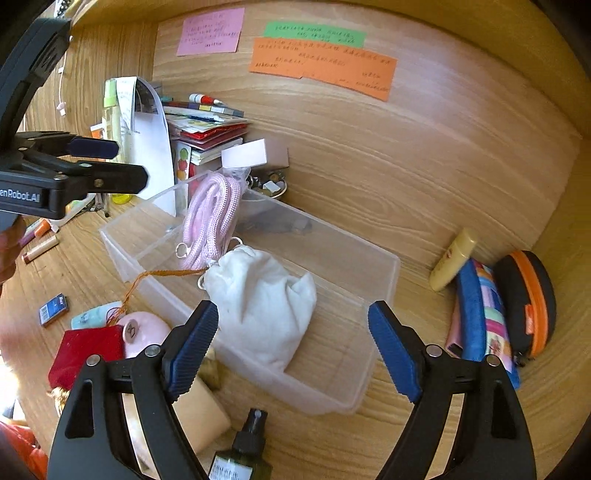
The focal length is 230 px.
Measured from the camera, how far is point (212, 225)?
0.220 meters

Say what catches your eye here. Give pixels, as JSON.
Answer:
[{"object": "clear bin", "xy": [384, 266]}]

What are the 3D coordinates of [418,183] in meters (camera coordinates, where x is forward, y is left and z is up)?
(0.272, -0.175, 0.085)

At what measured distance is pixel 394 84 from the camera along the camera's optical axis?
0.695 ft

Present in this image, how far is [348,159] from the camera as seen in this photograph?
0.979ft

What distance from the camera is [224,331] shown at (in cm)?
16.0

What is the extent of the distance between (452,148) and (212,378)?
0.365 metres

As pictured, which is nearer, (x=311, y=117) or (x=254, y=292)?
(x=254, y=292)

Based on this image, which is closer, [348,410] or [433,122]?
[348,410]

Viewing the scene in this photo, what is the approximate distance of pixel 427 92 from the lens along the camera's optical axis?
19.9cm

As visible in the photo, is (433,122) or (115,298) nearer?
(115,298)

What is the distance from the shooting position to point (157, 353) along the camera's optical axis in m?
0.064

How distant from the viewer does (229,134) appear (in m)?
0.293

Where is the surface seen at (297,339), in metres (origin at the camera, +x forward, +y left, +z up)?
(0.180, -0.005, -0.079)

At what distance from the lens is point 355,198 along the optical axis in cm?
32.5

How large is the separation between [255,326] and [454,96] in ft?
1.108

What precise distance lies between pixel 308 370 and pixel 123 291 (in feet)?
0.708

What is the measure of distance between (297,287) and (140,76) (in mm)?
511
